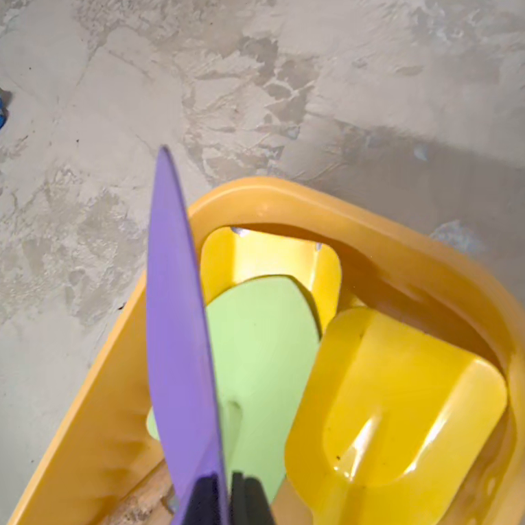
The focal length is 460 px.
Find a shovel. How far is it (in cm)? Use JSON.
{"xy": [405, 400], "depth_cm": 19.5}
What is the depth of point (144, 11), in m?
0.403
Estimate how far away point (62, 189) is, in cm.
38.1
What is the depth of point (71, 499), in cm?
23.0
